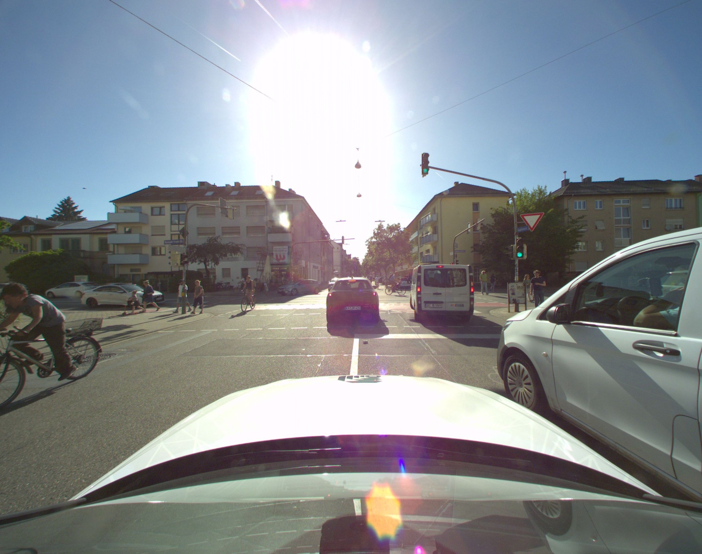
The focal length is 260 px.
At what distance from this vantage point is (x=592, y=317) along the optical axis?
2.22m

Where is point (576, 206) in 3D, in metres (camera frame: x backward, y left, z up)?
(-34.98, -29.35, 9.05)

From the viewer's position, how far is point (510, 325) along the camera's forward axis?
10.3ft

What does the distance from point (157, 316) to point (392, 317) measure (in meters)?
10.5

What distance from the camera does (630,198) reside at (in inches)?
1377

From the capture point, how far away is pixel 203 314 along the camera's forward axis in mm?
12363

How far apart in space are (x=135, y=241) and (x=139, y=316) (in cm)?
3041

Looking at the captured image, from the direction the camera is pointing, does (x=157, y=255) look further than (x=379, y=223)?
No

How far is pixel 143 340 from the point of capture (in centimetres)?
703

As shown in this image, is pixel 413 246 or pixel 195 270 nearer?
pixel 195 270

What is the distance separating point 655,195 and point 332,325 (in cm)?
4965

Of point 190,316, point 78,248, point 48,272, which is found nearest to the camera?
point 190,316

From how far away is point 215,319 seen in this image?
10692 millimetres

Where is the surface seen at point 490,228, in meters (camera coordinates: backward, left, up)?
(-31.00, -15.86, 5.44)

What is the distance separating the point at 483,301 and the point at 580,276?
14.1m

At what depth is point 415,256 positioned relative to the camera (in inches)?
2224

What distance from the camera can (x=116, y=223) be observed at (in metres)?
35.8

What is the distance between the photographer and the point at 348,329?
7785 mm

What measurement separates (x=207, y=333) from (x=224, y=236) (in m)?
32.0

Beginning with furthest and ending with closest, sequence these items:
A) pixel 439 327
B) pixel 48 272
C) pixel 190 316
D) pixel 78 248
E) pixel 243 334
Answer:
pixel 78 248 → pixel 48 272 → pixel 190 316 → pixel 439 327 → pixel 243 334

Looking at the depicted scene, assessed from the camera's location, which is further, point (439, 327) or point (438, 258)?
point (438, 258)

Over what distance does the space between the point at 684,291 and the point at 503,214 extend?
102ft

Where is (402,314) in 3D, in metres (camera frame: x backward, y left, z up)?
(-10.57, -1.86, -1.55)
